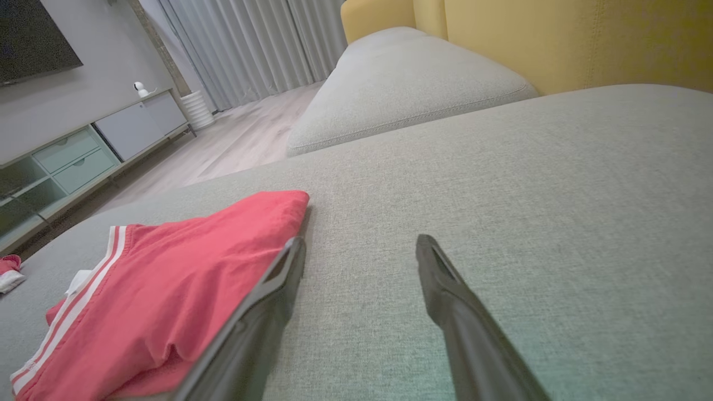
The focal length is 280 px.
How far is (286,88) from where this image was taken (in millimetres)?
3520

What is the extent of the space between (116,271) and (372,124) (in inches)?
18.81

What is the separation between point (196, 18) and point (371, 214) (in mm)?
4169

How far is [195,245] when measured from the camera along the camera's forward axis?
21.8 centimetres

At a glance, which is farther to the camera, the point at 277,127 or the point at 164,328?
the point at 277,127

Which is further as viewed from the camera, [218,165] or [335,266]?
[218,165]

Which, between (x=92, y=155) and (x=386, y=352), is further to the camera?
(x=92, y=155)

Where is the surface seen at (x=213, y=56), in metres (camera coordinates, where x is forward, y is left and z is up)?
(3.332, 1.780, 2.062)

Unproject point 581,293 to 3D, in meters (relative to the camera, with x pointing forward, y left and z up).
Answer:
(0.140, -0.117, -0.037)

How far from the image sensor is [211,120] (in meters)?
3.106

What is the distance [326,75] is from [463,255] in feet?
12.253

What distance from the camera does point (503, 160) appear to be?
0.802 ft

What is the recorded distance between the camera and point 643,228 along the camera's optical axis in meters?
0.157

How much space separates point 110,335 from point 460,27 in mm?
1339

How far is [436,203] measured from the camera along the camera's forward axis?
222mm

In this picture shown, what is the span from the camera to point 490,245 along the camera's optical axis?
0.177 m

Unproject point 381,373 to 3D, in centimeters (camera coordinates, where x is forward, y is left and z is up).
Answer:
(14.0, -1.3, -7.8)

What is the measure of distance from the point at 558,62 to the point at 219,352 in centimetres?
66.2

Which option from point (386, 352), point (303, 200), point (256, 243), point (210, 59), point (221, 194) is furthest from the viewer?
point (210, 59)

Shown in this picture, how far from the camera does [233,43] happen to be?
3.244 meters

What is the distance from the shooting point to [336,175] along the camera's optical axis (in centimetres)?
30.6

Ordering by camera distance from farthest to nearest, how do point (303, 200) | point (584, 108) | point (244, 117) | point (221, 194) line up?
point (244, 117), point (221, 194), point (584, 108), point (303, 200)

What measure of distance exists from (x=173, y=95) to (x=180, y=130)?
334 millimetres
